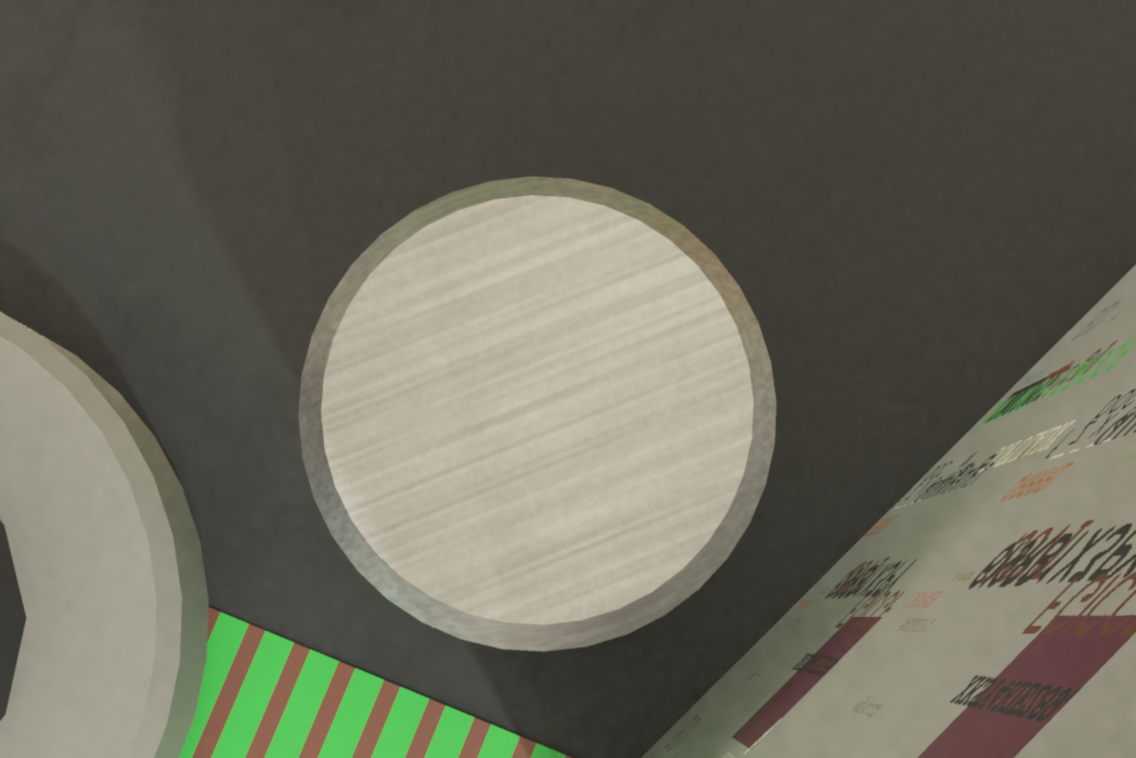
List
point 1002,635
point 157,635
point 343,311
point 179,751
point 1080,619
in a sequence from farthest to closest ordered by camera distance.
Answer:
point 179,751, point 157,635, point 343,311, point 1002,635, point 1080,619

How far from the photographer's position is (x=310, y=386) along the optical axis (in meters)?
0.271

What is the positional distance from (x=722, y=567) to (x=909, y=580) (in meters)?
0.109

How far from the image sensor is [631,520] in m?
0.267

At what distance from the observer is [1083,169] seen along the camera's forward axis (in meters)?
0.388

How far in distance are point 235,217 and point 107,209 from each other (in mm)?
28

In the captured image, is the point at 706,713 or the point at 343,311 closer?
the point at 343,311

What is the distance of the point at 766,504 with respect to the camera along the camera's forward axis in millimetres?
377

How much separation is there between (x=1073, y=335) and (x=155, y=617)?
0.638 feet

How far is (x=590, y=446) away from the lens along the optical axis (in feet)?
0.880

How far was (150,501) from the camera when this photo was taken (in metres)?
0.342

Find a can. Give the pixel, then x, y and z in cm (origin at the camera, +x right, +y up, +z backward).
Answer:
[537,414], at (-0.5, -0.5, -26.9)

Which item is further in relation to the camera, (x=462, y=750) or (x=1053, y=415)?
(x=462, y=750)

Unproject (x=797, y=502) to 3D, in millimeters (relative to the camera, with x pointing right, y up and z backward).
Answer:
(49, -27, -377)

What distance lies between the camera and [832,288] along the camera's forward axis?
38.4 cm

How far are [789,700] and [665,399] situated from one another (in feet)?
0.161

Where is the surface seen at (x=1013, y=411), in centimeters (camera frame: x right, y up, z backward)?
(8.6, -0.6, -34.2)

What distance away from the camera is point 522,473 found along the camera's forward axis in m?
0.268
